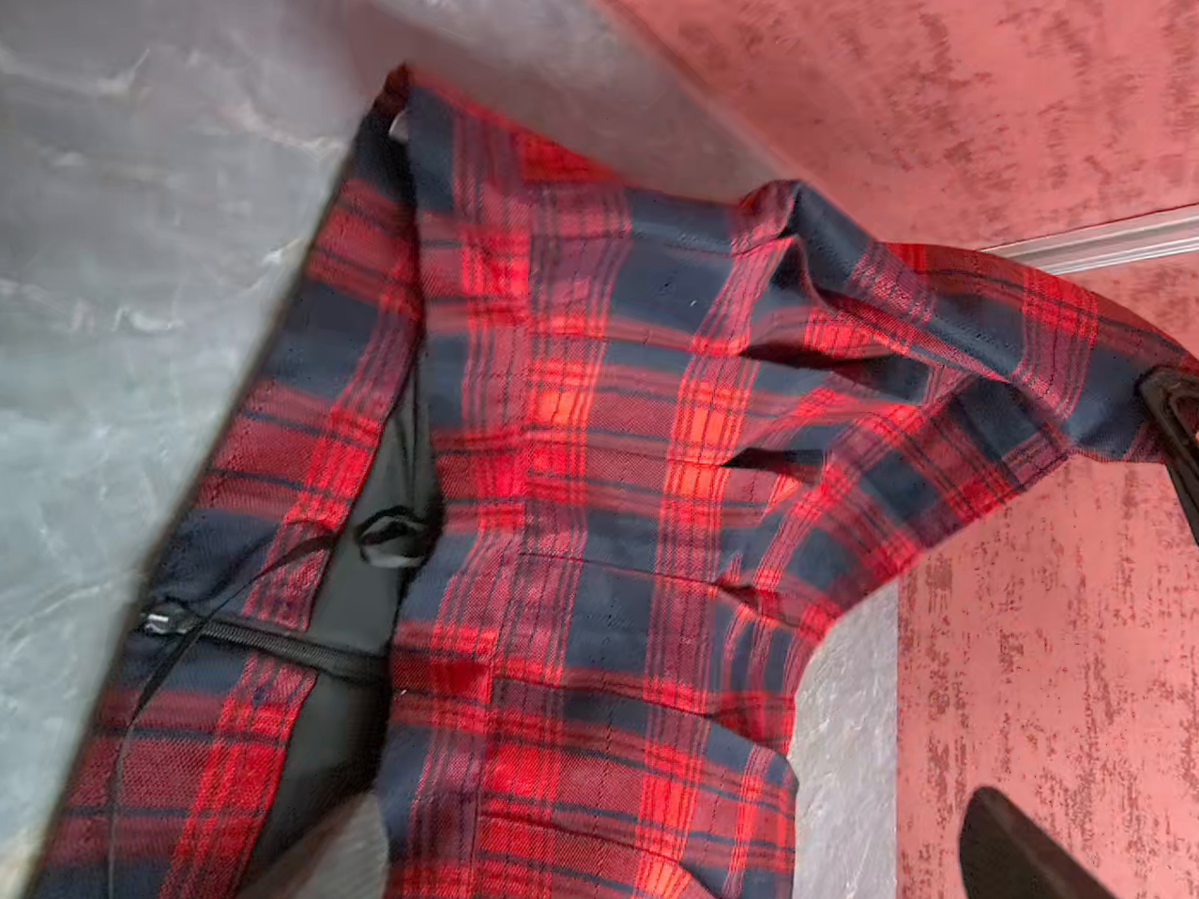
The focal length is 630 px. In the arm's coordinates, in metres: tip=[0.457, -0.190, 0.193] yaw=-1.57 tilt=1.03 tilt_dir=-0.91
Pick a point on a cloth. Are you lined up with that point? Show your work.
Cloth: pixel (737, 398)
Spot straight below the gripper: (218, 672)
Error right in the picture: about 0.166 m
Error up in the picture: about 0.096 m
Picture right, in the arm's axes = (cos(yaw), sin(yaw)) = (cos(-1.57), sin(-1.57)) = (0.001, -1.000)
Picture up, in the arm's axes = (-sin(yaw), cos(yaw)) = (1.000, 0.001)
Move = error right * picture right + error up * picture up = 0.166 * (0.001, -1.000) + 0.096 * (1.000, 0.001) = (0.096, -0.166) m
Target = tip + move = (0.457, -0.190) + (0.096, -0.166) = (0.553, -0.356) m
Length of the move = sqrt(0.096^2 + (-0.166)^2) = 0.192 m
Lined up (within 0.02 m)? 0.192 >= 0.02, so no
